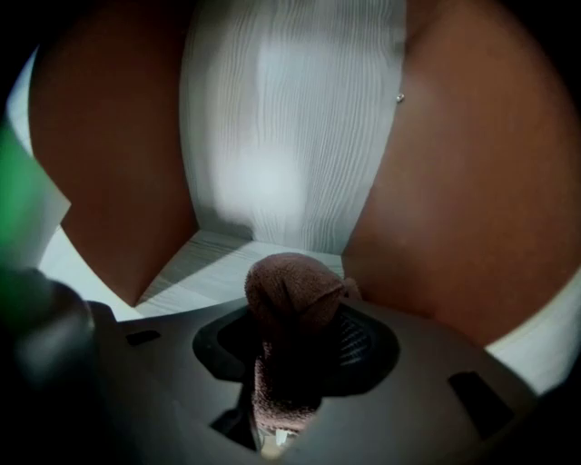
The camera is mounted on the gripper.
Operator: Please determine whether the spot at [170, 272] is closer to the camera than the spot at [284, 103]. Return a boolean.
Robot: False
Operator: what is distance of the spot at [293, 120] to the camera
[inches]
Robot: 3.7 inches
Operator: Distance between the spot at [293, 120] and the spot at [296, 272] please
[inches]
Robot: 4.4 inches
Operator: Guess how far the spot at [260, 298] is from the lens. [inches]
Robot: 2.8 inches
